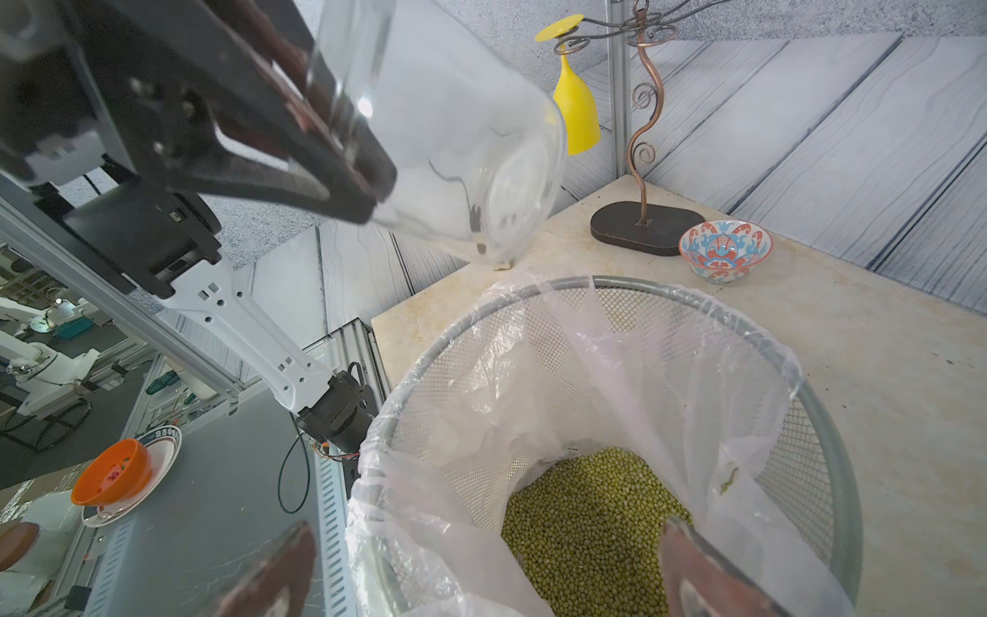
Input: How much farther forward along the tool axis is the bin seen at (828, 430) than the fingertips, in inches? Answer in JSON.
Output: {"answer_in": 2.2}
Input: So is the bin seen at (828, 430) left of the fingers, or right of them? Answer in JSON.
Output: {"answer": "right"}
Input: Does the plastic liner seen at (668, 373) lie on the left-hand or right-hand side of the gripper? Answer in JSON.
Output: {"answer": "right"}
